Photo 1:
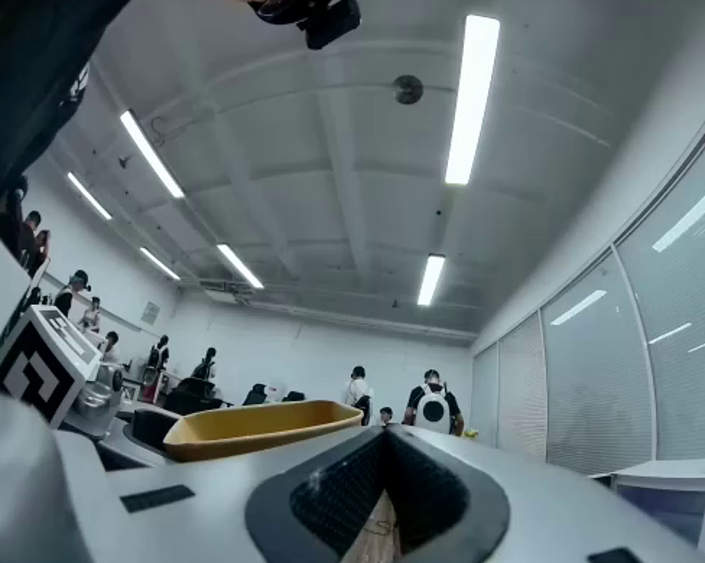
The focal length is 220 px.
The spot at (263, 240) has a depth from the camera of 3.97 m.
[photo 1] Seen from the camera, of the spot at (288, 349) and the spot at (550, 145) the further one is the spot at (288, 349).
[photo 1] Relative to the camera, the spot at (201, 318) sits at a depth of 4.83 m.
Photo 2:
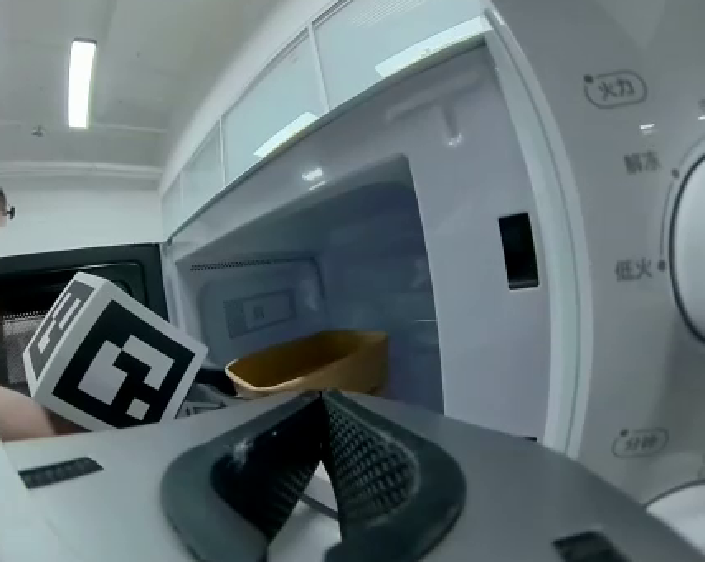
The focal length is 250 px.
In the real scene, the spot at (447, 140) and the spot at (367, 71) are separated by 1.16 m, point to point.
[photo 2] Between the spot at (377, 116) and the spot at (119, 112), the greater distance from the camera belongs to the spot at (119, 112).
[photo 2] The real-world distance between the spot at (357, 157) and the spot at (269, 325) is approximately 0.33 m.
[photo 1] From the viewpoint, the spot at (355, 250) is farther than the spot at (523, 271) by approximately 1.40 m.
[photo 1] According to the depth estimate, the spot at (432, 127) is 1.92 m from the camera.
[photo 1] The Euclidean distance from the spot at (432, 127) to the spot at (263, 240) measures 3.22 m.
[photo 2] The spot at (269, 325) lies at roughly 0.38 m from the camera.
